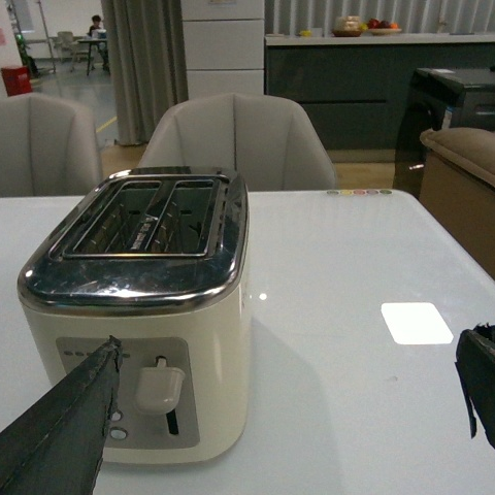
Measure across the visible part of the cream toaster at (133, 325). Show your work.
Physical size ≈ 27.3 cm
Edge pixels: (132, 171), (135, 464)
Size in pixels = √((135 - 132)² + (464 - 171)²) = 293 px
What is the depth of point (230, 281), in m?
0.262
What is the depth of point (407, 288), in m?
0.566
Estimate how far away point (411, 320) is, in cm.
50.9
